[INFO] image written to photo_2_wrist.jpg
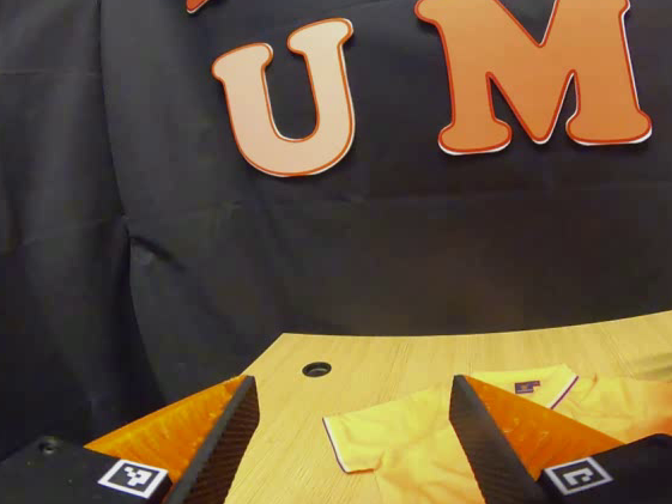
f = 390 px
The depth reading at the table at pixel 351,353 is 72.9 cm.
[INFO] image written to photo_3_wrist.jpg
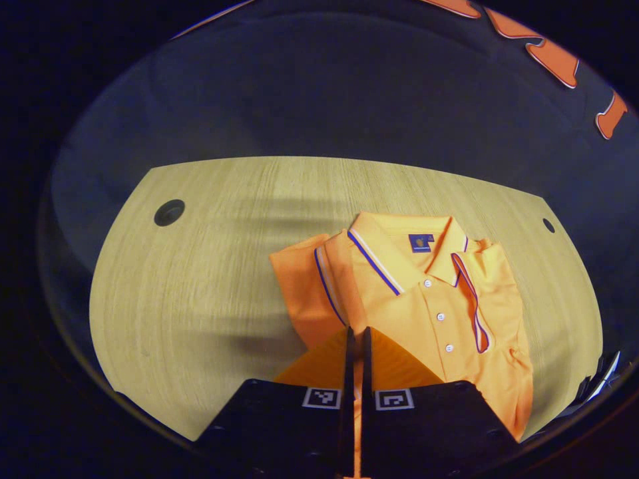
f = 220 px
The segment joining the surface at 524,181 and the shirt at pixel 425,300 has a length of 48.3 cm.
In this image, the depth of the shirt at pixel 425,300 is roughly 20.1 cm.
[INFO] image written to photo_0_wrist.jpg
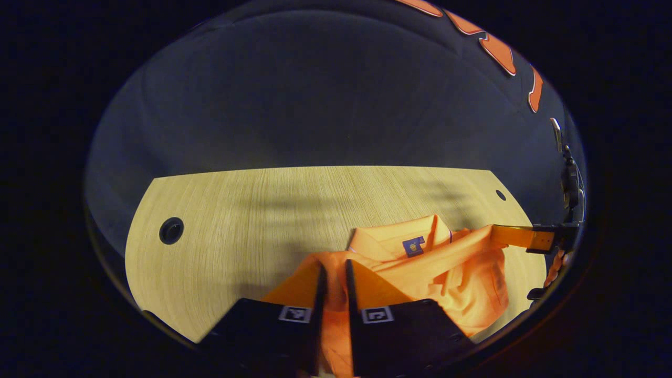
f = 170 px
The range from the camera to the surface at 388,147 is 28.4 cm.
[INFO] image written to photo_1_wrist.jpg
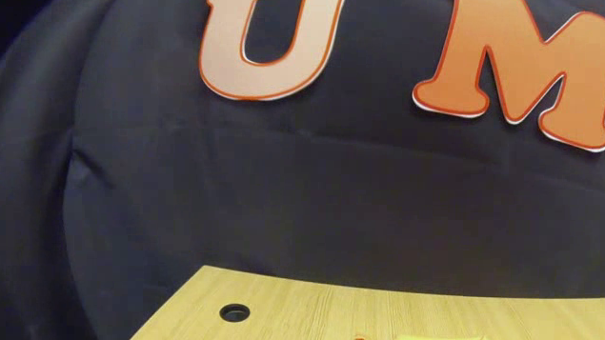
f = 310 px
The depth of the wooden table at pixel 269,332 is 42.5 cm.
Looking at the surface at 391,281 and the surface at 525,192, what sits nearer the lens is the surface at 525,192.
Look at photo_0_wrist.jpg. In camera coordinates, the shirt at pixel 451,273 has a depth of 16.6 cm.
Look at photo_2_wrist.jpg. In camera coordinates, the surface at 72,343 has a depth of 64.5 cm.
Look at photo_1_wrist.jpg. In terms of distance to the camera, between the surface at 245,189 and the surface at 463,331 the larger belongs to the surface at 245,189.
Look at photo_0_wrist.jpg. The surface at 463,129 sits 24.6 cm from the camera.
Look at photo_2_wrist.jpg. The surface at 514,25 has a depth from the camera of 45.7 cm.
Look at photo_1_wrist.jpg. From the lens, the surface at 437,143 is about 45.0 cm away.
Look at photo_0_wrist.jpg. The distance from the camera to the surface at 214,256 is 15.9 cm.
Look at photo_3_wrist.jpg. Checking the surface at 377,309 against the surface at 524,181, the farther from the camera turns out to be the surface at 524,181.
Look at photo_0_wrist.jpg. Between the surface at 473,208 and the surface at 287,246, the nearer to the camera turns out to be the surface at 287,246.
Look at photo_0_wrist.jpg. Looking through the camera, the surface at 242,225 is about 20.2 cm away.
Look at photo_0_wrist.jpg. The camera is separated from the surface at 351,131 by 24.7 cm.
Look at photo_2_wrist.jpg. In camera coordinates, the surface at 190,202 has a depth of 78.2 cm.
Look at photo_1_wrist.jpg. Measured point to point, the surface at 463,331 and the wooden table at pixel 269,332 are 33.2 cm apart.
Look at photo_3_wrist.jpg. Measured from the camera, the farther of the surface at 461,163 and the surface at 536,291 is the surface at 461,163.
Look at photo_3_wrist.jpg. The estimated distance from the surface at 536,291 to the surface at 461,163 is 31.8 cm.
